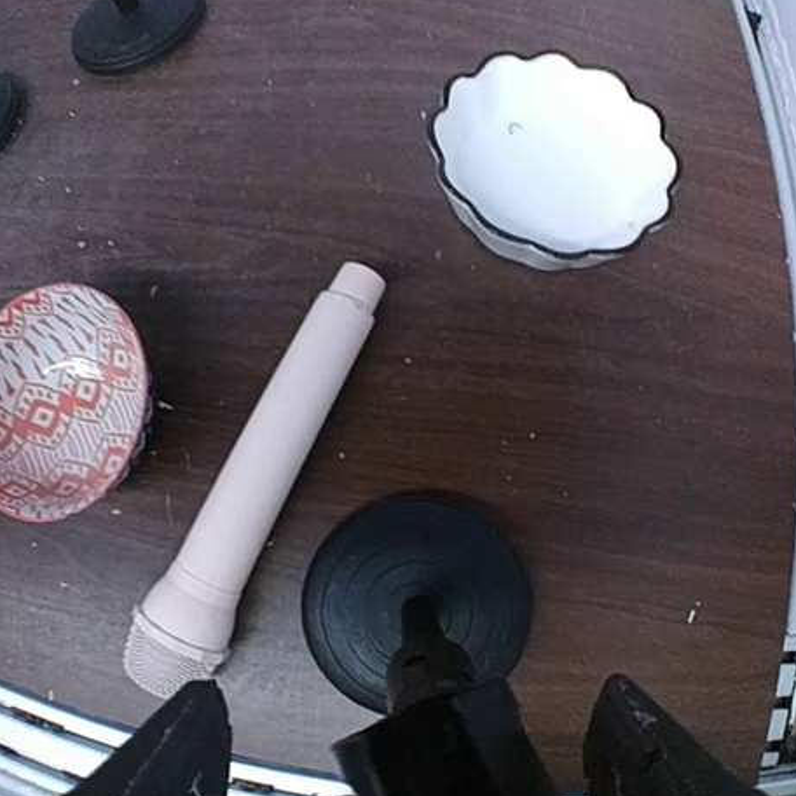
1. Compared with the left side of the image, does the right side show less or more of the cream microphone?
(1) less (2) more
(1)
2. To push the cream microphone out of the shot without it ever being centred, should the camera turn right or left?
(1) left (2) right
(2)
